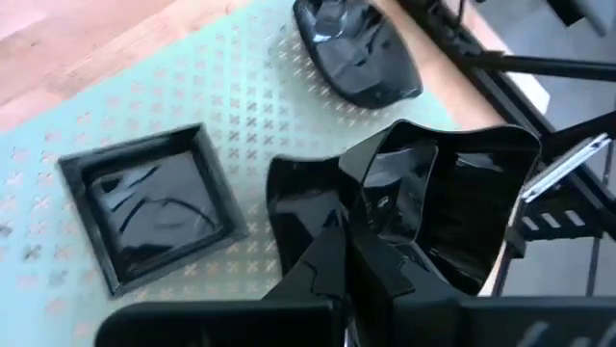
Question: How far does the camera sit from the spot at 426,70 in centimeters? Leave out the unit.
Answer: 52.5

Question: What's the 3D distance the spot at 43,14 to the spot at 218,99 in centimeters? Leave out the unit.
Answer: 24.1

Question: What depth would a depth sensor at the camera report for the spot at 43,14 in centimeters? Leave out the unit.
Answer: 29.3

Question: As seen in the photo, which lies farther from the camera: the spot at 534,194 or the spot at 218,99?
Answer: spot at 534,194

Question: Estimate depth: the spot at 363,224. (in centimeters) Leave out the unit.
Answer: 10.3

